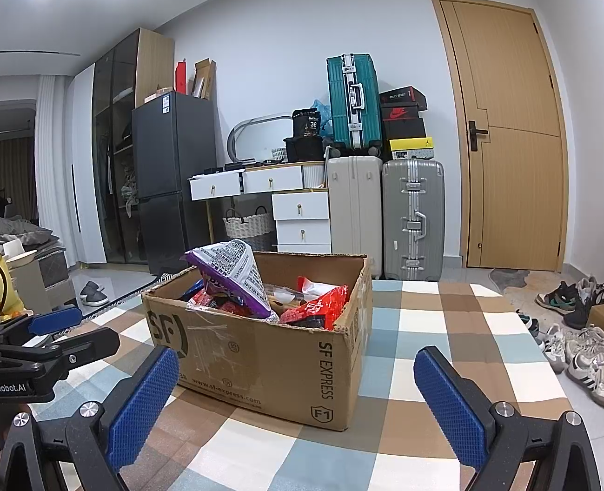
Question: At which pixel can you see a purple bag, and how far away, in centimeters?
Answer: <236, 274>, 24 centimetres

Question: How far off is point <381, 283> from whoever took this picture in centimeters? Round it. Leave out the unit.
Answer: 51

